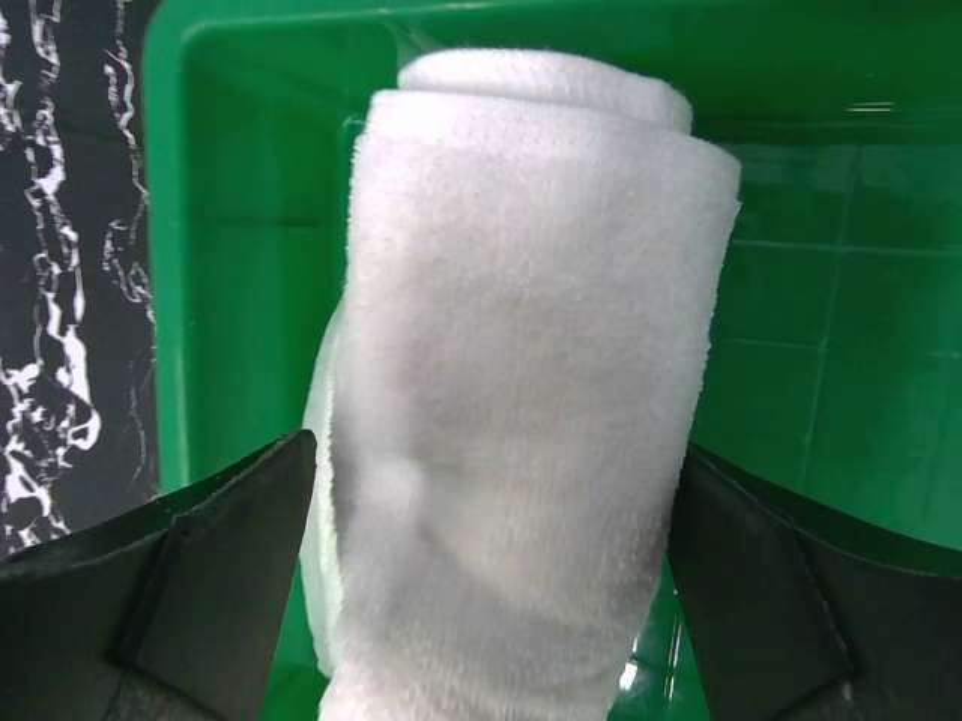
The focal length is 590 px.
Is my end effector aligned on the towel at pixel 543,217 inside 4 cm? Yes or no? no
i need the depth for the towel at pixel 543,217
Give it in centimetres. Roughly is fine. about 10 cm
